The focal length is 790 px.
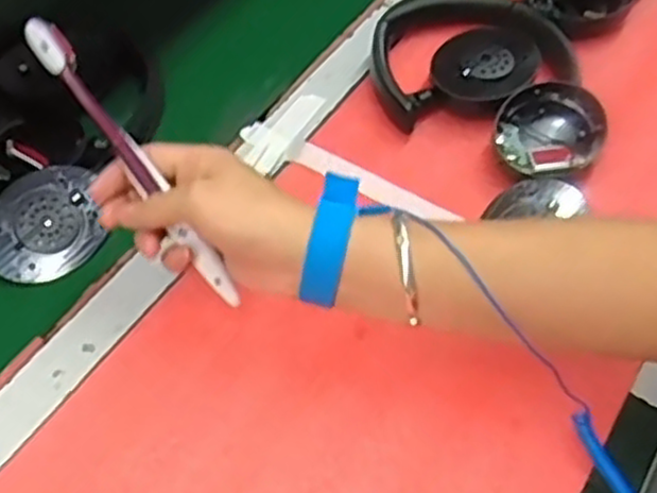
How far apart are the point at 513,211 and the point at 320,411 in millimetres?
189

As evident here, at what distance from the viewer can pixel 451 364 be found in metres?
0.473

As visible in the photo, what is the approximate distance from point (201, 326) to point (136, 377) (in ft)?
0.160

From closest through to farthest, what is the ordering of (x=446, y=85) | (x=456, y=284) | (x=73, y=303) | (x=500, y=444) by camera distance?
1. (x=456, y=284)
2. (x=500, y=444)
3. (x=73, y=303)
4. (x=446, y=85)

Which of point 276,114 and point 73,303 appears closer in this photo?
point 73,303

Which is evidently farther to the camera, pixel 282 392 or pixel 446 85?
pixel 446 85

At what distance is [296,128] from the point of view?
590 millimetres

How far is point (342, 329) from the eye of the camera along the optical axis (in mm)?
482

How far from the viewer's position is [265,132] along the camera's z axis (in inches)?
23.16

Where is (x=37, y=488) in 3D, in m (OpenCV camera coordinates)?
(-0.155, 0.129, 0.420)

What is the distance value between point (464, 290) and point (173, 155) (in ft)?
0.577

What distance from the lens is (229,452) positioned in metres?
0.434

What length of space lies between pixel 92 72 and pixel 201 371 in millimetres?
275

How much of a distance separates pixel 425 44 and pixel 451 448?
33.6 cm

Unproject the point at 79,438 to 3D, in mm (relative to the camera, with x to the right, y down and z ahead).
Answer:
(-139, 107, 440)

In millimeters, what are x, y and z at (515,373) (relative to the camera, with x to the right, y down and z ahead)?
(110, 75, 468)

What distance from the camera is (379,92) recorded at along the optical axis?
1.935ft

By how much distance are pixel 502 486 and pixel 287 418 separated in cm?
12.4

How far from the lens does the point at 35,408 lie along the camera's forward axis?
17.93 inches

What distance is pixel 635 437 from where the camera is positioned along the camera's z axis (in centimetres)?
47.4

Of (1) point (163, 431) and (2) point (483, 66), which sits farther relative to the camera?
(2) point (483, 66)

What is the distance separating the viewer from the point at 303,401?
1.493ft

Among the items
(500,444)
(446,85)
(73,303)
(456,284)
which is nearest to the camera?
(456,284)
